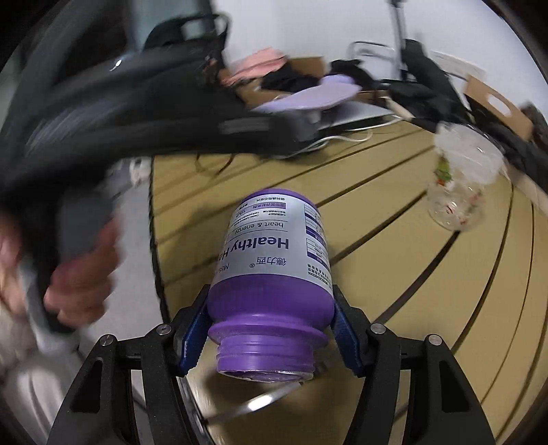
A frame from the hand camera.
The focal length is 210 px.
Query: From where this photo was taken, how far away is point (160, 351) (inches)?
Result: 2.4 inches
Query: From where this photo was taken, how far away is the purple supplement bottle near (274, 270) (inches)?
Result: 3.3 inches
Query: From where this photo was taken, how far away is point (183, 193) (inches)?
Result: 10.1 inches
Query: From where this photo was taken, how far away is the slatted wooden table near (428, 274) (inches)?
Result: 5.0 inches
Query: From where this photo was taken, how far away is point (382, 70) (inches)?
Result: 26.8 inches
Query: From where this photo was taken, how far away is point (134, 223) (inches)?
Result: 41.6 inches
